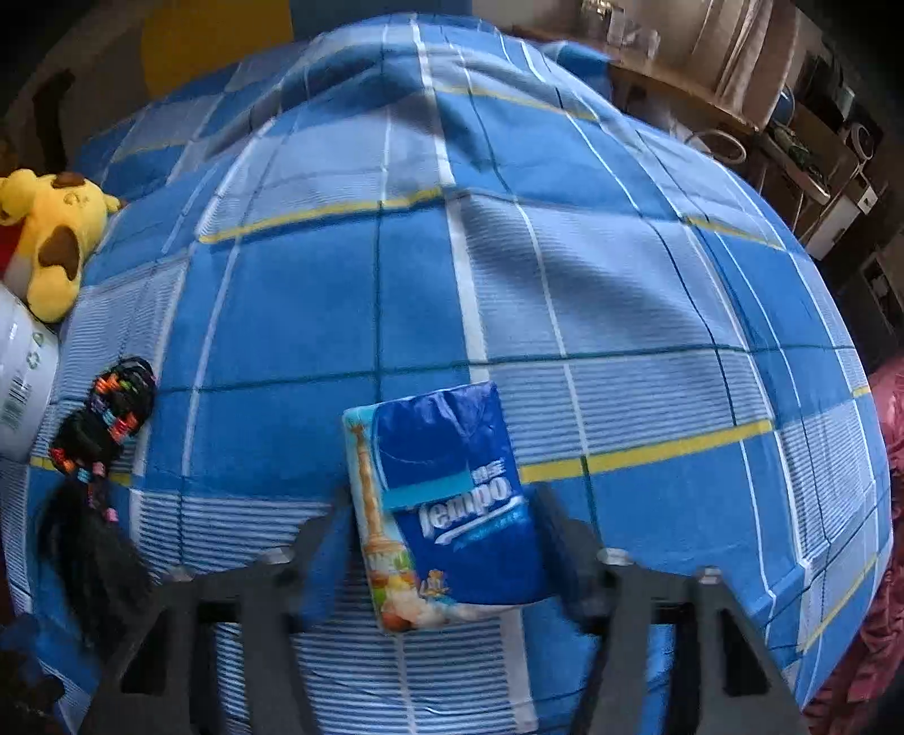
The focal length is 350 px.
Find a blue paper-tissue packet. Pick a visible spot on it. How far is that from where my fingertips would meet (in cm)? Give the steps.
Where the fingertips would meet: pixel (446, 490), depth: about 12.9 cm
Blue paper-tissue packet: pixel (450, 547), depth: about 9.1 cm
Forward = object depth - fingertip depth = 9.1 - 12.9 = -3.8 cm
Right of the fingertips: about 0.1 cm
Down from the fingertips: about 0.6 cm
Total distance = sqrt(forward^2 + right^2 + down^2) = sqrt((-3.8)^2 + 0.1^2 + 0.6^2) = 3.8 cm
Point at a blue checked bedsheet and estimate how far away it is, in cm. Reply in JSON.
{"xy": [396, 205], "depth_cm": 17.8}
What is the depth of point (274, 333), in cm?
14.9
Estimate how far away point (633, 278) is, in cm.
15.9
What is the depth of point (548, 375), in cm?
14.1
